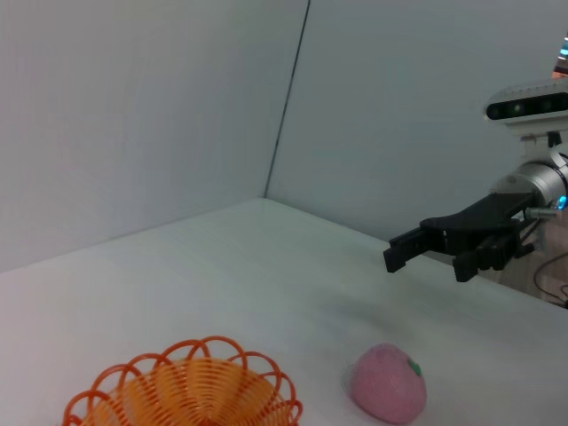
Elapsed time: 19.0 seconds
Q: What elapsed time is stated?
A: 19.0 seconds
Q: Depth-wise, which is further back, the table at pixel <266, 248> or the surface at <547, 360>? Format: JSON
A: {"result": "table at pixel <266, 248>"}
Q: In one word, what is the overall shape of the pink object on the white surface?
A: Round
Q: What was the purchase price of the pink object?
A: The photo cannot show that.
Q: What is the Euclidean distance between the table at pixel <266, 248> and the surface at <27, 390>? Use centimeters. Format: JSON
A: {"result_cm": 39.7}
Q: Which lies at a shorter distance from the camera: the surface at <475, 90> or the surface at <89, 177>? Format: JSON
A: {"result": "surface at <89, 177>"}
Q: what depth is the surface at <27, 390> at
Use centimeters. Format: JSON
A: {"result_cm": 37.8}
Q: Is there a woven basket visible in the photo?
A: Yes, a woven basket is visible in the photo.
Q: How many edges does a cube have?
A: Twelve edges
